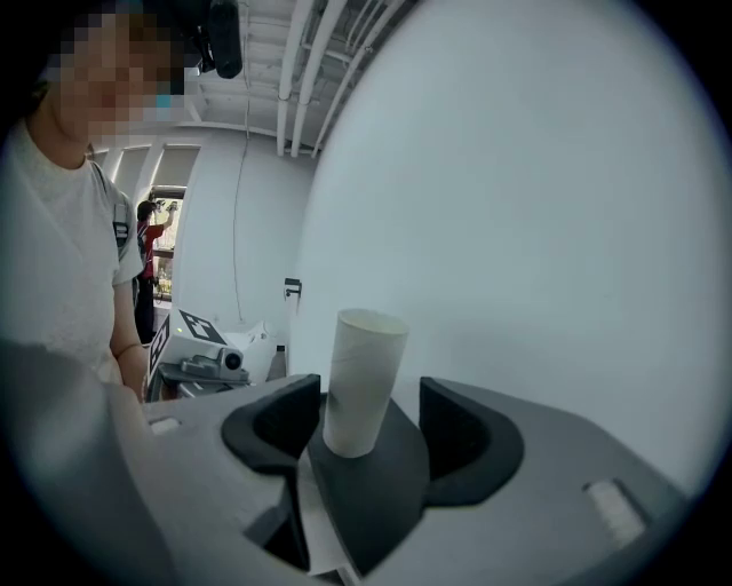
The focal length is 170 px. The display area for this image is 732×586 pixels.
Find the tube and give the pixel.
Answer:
(361, 378)

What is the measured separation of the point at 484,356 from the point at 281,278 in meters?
1.991

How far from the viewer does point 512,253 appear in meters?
0.092

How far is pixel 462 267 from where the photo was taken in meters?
0.127

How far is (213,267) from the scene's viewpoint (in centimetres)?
148.8

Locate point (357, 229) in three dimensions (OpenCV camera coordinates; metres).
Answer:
(-0.018, -0.123, 0.336)

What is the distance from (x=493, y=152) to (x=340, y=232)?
1.268ft

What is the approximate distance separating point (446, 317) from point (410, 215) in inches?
4.97

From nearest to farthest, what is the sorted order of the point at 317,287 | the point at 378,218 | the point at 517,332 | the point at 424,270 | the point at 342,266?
the point at 517,332 < the point at 424,270 < the point at 378,218 < the point at 342,266 < the point at 317,287

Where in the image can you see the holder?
[367,480]

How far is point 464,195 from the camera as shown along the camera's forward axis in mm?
127

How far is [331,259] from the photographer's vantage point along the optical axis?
0.488 metres

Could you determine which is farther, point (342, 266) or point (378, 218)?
point (342, 266)

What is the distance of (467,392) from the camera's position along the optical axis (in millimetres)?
75

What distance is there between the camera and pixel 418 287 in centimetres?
17.0

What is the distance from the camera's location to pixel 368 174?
320 mm

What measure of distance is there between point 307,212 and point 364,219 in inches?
61.43

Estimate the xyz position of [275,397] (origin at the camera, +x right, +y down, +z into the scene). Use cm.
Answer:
(-4.2, 5.0, 6.7)

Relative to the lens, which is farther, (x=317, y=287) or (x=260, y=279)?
(x=260, y=279)
